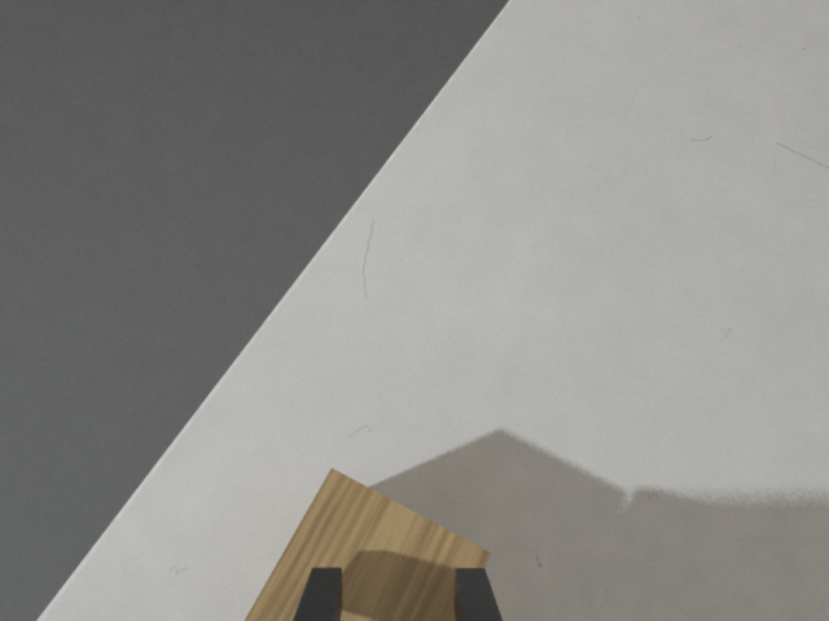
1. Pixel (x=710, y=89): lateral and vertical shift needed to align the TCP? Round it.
right: 13 cm, up: 12 cm
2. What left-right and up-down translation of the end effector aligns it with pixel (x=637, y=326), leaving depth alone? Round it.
right: 8 cm, up: 3 cm
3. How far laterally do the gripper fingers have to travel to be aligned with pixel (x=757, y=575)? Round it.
right: 10 cm
